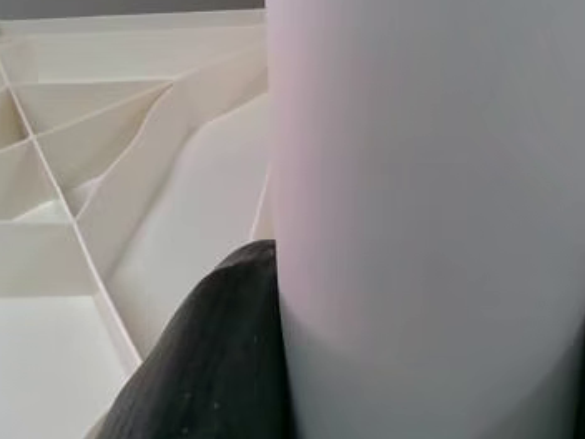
Prompt: Estimate the camera's range to pixel (366, 411). Answer in mm.
Response: 69 mm

Prompt: Estimate depth: pixel (353, 305). Answer in mm.
Response: 65 mm

Prompt: Judging from the image, how far is pixel (351, 288) from pixel (432, 276), in mm?
Response: 8 mm

Prompt: how about pixel (351, 288), is it farther than 30 mm from the camera
(yes/no)
Response: yes

Prompt: What's the depth to pixel (577, 373), in mm?
Response: 70 mm

Prompt: the depth at pixel (416, 275), in mm?
Response: 62 mm

Prompt: In this image, is pixel (432, 276) over 30 mm away from the camera? (yes/no)
Response: yes

